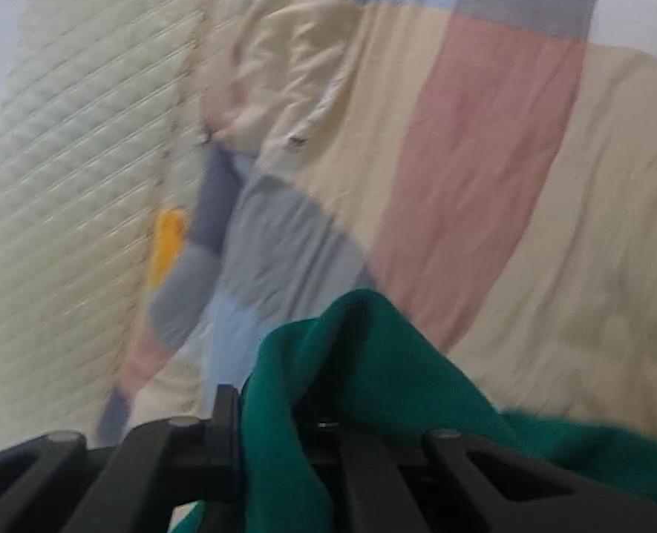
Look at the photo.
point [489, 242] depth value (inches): 14.2
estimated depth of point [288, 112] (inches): 25.3
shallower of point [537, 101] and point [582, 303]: point [582, 303]
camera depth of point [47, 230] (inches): 40.5
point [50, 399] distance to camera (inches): 45.6
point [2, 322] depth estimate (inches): 42.2
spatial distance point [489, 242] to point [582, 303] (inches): 3.8
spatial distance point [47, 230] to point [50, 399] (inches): 16.8
